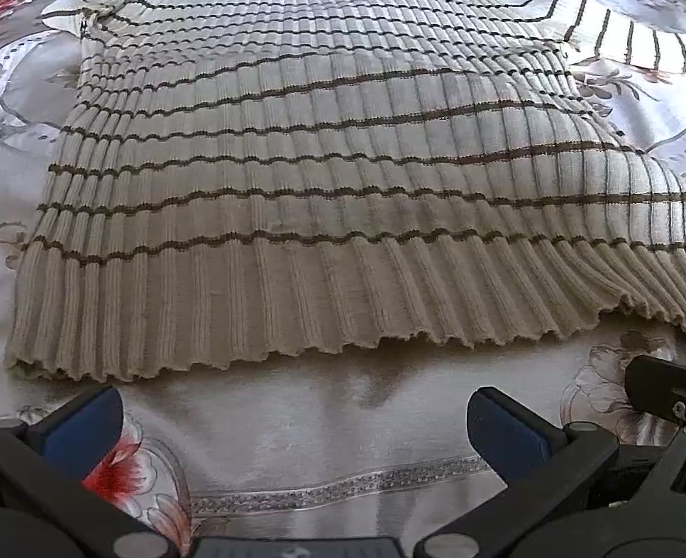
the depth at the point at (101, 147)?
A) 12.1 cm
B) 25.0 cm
B) 25.0 cm

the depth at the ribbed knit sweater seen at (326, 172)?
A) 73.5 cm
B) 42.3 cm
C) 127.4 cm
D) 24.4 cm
D) 24.4 cm

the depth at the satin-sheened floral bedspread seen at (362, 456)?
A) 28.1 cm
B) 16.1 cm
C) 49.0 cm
B) 16.1 cm

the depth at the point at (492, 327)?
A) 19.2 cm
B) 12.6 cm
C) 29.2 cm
A) 19.2 cm

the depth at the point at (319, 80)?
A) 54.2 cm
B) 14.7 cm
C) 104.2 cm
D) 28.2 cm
D) 28.2 cm

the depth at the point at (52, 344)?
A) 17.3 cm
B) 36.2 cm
A) 17.3 cm

